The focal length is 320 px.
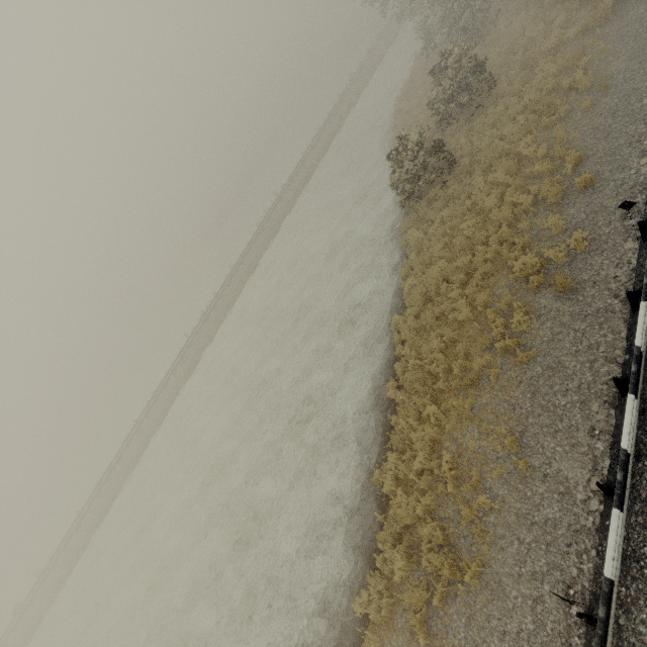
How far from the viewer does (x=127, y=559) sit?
20250 mm

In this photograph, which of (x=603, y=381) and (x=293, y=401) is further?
(x=293, y=401)

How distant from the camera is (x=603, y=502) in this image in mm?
6047

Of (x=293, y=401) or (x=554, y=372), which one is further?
(x=293, y=401)

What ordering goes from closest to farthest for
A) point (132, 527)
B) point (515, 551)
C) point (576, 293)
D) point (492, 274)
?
point (515, 551) → point (576, 293) → point (492, 274) → point (132, 527)

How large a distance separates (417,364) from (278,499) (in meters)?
7.87

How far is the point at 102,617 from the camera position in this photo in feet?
61.5

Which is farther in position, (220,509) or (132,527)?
(132,527)

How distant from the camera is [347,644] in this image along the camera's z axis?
26.9ft

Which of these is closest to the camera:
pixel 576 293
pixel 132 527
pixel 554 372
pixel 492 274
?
pixel 554 372

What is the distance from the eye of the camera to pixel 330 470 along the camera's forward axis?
1182 centimetres

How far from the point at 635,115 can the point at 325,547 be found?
16.6 m

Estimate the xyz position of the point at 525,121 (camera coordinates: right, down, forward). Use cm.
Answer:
(835, -835, 1340)

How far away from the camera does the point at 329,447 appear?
1249 centimetres

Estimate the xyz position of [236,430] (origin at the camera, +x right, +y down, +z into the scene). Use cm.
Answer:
(-503, 614, 1862)

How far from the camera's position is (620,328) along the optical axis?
7328mm
